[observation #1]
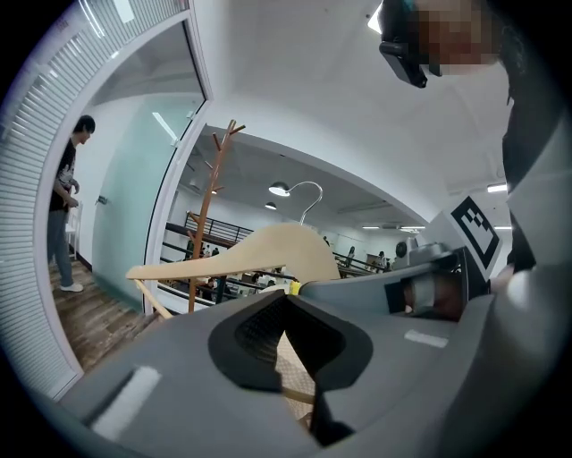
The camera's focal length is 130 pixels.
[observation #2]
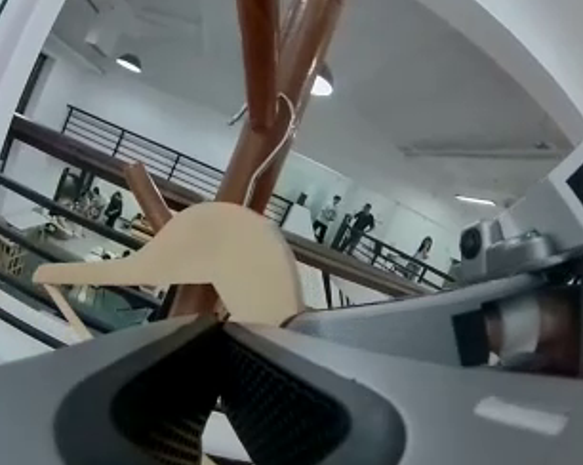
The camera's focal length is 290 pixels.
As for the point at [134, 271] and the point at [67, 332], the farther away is the point at [67, 332].
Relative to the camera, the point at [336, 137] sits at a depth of 6.12 meters.
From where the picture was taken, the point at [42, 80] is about 3.88 meters away.
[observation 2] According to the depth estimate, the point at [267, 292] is 0.14 meters from the camera.
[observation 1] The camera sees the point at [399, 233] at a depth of 5.67 meters.
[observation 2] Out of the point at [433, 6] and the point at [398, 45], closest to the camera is the point at [433, 6].
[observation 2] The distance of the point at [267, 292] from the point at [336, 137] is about 6.40 meters.
